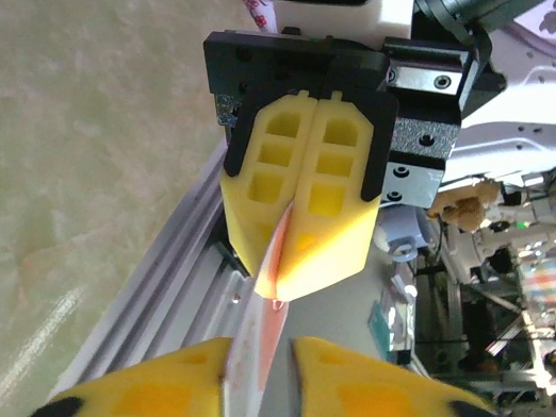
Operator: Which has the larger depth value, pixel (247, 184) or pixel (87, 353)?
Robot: Pixel (87, 353) is further away.
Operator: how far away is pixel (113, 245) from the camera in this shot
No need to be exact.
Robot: It's about 13 inches away.
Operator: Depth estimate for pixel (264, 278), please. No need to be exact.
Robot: That's 4 inches.
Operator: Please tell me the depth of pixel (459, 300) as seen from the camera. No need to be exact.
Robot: Roughly 141 inches.
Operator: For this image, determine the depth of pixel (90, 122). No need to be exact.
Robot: 14 inches from the camera.
